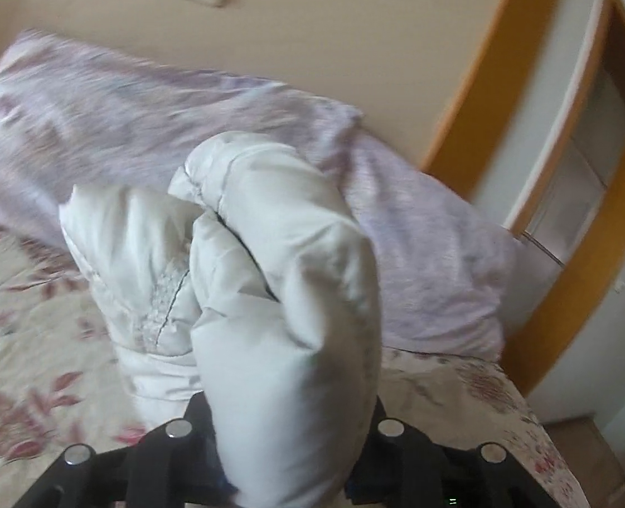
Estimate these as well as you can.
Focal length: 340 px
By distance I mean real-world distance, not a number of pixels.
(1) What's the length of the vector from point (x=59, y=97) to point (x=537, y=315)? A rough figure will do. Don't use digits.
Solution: two thousand sixty-two millimetres
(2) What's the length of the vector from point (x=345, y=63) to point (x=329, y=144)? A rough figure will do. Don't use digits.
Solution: one hundred ninety millimetres
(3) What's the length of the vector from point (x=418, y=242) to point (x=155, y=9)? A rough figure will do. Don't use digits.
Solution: six hundred forty-one millimetres
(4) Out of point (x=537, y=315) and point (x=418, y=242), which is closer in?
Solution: point (x=418, y=242)
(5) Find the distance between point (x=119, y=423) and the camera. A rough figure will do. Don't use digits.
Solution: two hundred fifty millimetres
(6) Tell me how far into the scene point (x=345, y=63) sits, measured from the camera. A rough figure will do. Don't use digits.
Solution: five hundred eighty millimetres
